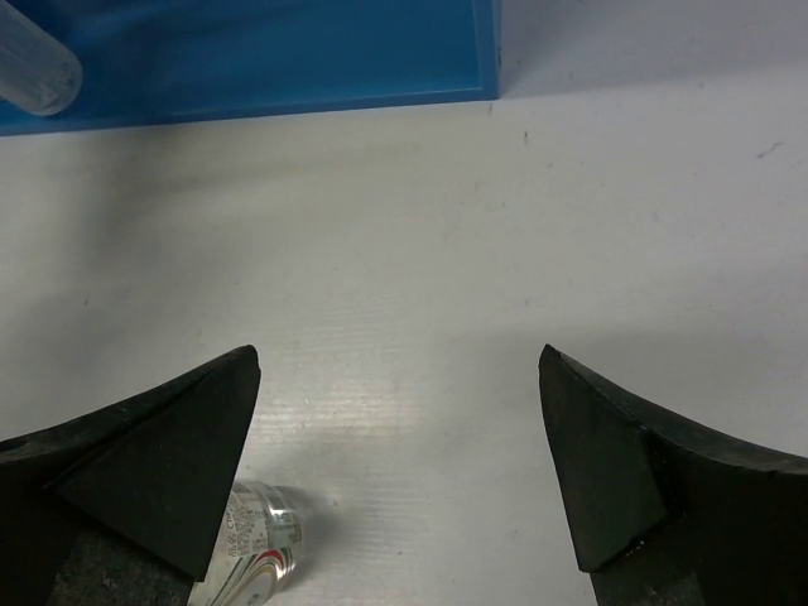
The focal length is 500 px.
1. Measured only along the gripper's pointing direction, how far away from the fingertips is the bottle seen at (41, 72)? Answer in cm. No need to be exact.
Roughly 32 cm ahead of the tips.
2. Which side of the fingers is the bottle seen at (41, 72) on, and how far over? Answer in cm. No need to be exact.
My estimate is 31 cm to the left.
